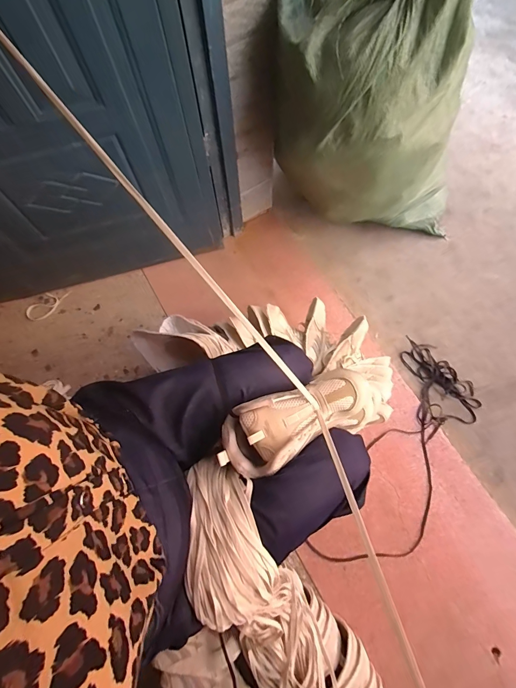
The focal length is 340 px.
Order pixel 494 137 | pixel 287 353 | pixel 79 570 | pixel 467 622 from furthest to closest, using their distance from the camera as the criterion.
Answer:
pixel 494 137, pixel 467 622, pixel 287 353, pixel 79 570

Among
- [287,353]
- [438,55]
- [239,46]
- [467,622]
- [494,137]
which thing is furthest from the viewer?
[494,137]

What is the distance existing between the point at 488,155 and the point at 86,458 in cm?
162.7

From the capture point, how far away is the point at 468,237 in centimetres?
116.2

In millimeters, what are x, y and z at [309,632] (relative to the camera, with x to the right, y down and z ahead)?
(101, 559, 656)

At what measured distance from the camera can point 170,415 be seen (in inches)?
19.21

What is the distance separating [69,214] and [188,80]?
418mm

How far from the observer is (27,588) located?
188 mm

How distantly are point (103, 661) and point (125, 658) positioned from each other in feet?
0.060

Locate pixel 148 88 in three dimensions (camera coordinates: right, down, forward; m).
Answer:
(-0.191, -0.446, 0.592)

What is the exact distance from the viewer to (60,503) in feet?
0.742

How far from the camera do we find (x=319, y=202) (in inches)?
36.28

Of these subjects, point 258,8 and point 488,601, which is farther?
point 488,601

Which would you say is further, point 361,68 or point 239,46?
point 239,46

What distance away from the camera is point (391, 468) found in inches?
35.15

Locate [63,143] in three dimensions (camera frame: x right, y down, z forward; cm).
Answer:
(-37.6, -38.9, 65.6)

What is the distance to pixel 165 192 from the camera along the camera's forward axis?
0.802 m

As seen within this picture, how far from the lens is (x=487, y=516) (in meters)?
0.846

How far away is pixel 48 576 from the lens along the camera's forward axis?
19.9 centimetres

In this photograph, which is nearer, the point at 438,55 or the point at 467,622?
the point at 438,55

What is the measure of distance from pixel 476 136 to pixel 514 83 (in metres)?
0.401

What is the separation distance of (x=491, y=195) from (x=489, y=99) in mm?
535

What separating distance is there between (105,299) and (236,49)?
0.736 meters
